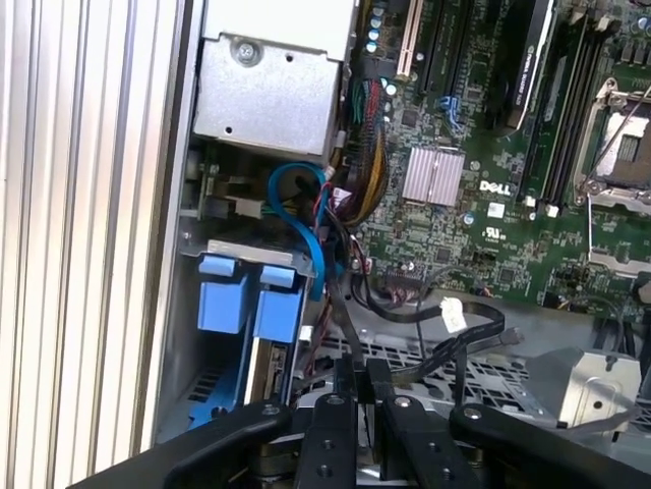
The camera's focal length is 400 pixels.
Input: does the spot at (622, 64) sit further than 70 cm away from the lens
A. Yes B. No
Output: B
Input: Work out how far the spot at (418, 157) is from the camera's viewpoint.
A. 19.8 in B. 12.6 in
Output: B
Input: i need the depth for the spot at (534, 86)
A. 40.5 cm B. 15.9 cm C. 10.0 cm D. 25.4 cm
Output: D
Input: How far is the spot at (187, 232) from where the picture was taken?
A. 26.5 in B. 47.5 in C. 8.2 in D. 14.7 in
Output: C
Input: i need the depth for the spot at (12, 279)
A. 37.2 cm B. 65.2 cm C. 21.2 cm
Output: A
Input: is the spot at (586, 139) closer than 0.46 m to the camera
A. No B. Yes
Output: B
